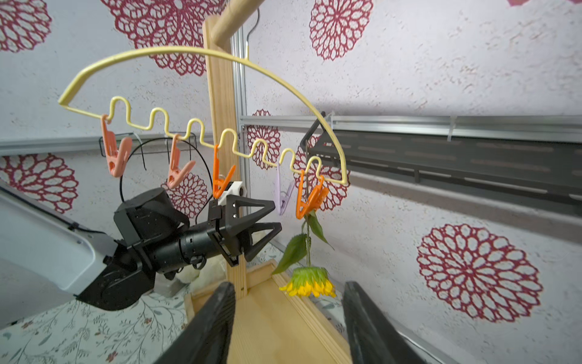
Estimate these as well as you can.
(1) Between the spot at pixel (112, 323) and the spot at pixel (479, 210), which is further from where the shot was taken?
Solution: spot at pixel (112, 323)
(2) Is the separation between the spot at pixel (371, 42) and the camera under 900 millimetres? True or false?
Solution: True.
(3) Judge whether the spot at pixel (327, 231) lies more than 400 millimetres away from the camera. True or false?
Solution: True.
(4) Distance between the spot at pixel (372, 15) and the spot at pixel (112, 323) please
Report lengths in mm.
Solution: 845
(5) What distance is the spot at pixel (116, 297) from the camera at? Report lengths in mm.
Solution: 277
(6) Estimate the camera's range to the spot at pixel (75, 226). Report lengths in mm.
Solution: 260
